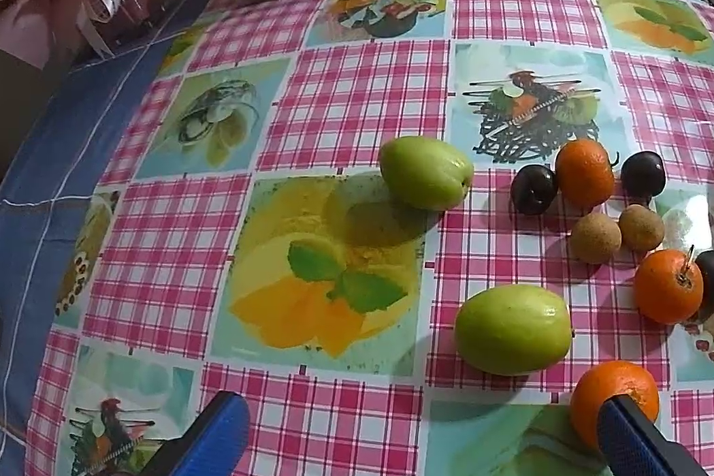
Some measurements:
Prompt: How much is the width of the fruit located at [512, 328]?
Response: Close to 4.9 centimeters.

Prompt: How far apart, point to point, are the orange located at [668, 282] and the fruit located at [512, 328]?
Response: 7.9 centimeters or so.

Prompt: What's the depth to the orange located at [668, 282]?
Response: Roughly 16.8 centimeters.

